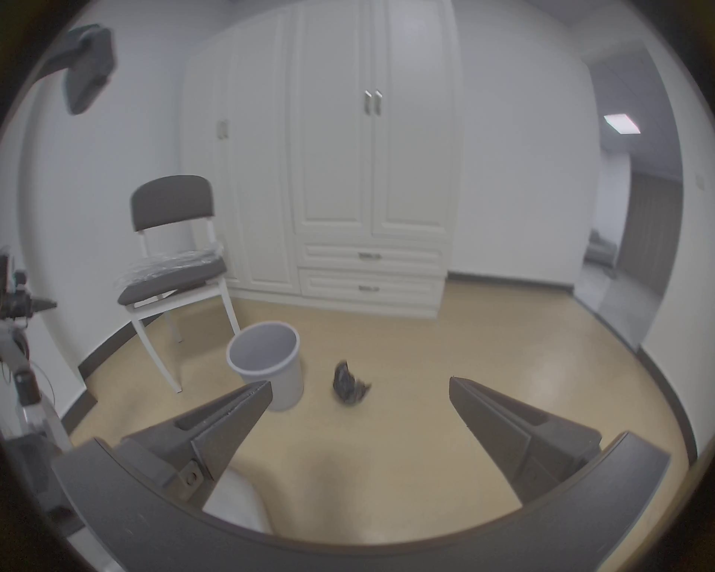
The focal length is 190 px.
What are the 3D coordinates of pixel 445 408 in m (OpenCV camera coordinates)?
(0.307, 0.426, 0.574)

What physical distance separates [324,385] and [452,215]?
0.903 metres

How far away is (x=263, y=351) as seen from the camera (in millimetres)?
640

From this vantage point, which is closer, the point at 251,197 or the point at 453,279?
the point at 251,197

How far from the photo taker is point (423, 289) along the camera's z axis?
983 mm

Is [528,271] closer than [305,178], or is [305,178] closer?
[305,178]

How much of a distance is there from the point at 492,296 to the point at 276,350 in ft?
4.852

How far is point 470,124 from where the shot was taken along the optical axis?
3.145ft

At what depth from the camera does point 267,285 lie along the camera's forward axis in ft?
3.688

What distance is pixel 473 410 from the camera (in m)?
0.067

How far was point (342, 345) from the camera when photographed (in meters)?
0.870

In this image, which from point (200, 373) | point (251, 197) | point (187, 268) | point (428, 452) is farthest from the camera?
point (251, 197)

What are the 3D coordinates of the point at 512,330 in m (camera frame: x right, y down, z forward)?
(0.903, 0.254, 0.932)

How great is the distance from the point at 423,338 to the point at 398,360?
0.671 feet

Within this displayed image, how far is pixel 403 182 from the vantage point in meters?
0.775

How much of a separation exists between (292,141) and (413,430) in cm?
124.7

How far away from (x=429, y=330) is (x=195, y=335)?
49.94 inches

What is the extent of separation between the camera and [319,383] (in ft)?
2.228

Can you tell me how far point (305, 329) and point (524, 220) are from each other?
5.670ft

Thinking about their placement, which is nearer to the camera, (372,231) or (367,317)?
(372,231)

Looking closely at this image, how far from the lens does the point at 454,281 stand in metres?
1.516

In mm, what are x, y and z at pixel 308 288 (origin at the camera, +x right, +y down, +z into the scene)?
(-287, 12, 1089)

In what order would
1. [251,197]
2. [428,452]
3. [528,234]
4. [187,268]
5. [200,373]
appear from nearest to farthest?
[428,452] → [187,268] → [200,373] → [251,197] → [528,234]
